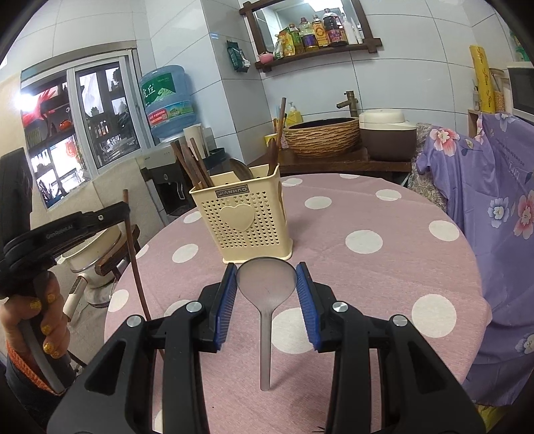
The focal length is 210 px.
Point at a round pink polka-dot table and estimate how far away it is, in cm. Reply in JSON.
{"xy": [384, 284], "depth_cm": 24.8}
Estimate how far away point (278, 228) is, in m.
0.324
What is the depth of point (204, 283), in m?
0.345
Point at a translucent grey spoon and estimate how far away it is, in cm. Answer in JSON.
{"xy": [266, 287], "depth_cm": 12.1}
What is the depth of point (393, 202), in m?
0.420
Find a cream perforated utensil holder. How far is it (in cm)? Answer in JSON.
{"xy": [245, 221], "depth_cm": 32.3}
